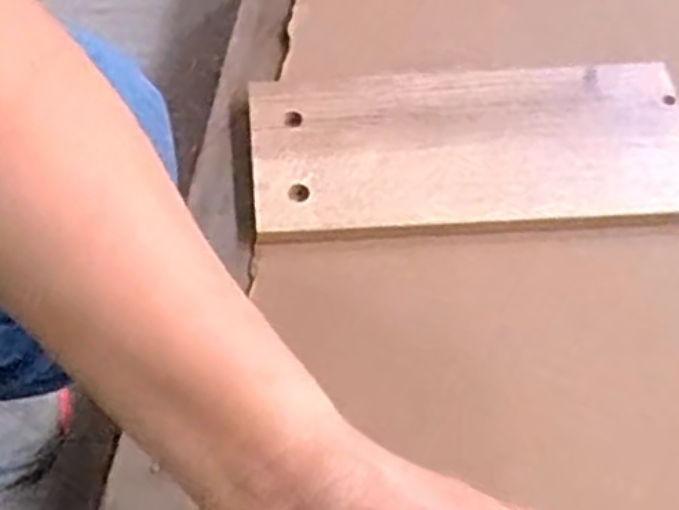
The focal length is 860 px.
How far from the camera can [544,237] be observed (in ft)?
1.892

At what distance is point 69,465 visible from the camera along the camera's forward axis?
621 millimetres

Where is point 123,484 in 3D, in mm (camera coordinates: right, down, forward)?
(-120, 127, 468)

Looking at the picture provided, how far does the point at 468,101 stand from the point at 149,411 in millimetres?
423

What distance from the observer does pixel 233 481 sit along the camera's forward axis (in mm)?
255

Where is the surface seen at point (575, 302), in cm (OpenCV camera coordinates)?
(14.8, 3.0, 57.2)

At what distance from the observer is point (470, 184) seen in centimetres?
58.0

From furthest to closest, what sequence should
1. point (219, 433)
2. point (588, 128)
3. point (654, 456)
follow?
point (588, 128) > point (654, 456) > point (219, 433)

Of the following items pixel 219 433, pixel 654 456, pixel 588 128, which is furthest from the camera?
pixel 588 128

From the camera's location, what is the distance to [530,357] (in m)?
0.575

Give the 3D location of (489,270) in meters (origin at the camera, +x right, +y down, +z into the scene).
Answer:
(0.096, 0.010, 0.578)

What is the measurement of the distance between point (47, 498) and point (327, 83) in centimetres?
36.3

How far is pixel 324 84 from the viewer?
24.91 inches

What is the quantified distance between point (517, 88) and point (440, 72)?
60 mm

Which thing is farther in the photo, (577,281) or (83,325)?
(577,281)

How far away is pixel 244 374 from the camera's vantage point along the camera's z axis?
255mm

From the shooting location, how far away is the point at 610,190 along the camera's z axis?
59.0cm

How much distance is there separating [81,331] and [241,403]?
0.054 m

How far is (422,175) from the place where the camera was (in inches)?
22.94

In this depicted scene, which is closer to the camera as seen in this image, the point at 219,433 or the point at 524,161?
the point at 219,433

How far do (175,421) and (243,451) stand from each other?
0.074 ft

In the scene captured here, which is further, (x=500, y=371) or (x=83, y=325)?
(x=500, y=371)

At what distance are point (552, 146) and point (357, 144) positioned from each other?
5.15 inches
